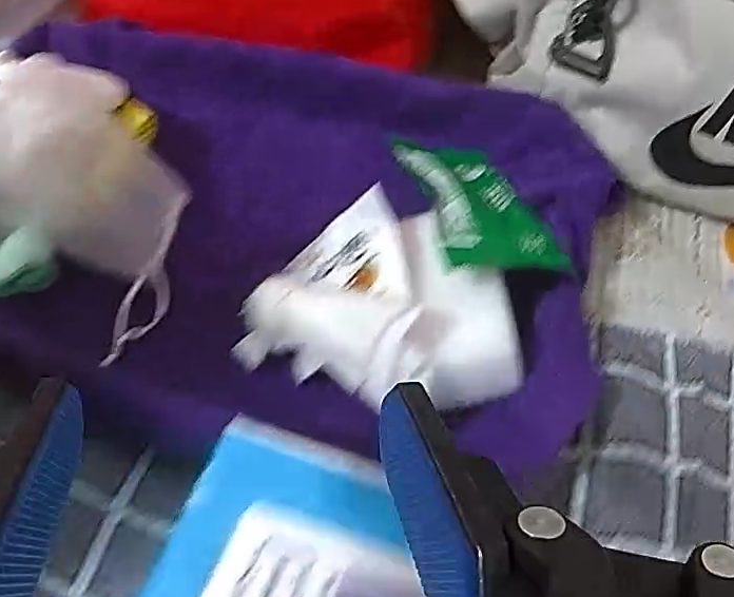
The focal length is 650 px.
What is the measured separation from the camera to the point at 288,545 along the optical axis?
17.2 cm

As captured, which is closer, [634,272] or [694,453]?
[694,453]

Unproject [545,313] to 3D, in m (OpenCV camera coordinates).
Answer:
(0.072, 0.007, 0.256)

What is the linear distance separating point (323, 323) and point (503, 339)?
6.5 centimetres

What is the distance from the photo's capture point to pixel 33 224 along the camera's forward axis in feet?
0.821

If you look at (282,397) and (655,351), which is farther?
(655,351)

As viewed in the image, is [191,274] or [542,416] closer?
[542,416]

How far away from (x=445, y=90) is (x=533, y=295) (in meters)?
0.127

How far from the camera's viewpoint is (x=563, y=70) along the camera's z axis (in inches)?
11.99

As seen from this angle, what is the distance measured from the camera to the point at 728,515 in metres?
0.239

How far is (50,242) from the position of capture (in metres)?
0.254

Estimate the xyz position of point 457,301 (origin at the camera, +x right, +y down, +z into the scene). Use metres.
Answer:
(0.033, 0.001, 0.234)

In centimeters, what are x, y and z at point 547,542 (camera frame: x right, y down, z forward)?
(2.5, 3.2, 7.9)

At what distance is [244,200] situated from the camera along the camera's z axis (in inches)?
12.45

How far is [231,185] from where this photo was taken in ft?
1.053

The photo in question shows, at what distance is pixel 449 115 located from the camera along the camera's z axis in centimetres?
32.8

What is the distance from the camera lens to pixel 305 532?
174 millimetres

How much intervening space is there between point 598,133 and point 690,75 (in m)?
0.059

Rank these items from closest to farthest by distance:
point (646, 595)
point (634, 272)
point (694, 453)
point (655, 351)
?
1. point (646, 595)
2. point (694, 453)
3. point (655, 351)
4. point (634, 272)

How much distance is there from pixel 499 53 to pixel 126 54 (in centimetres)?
22.1

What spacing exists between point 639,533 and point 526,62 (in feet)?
0.762

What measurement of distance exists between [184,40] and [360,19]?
4.06 inches

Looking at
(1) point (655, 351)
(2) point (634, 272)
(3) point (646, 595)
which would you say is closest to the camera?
(3) point (646, 595)
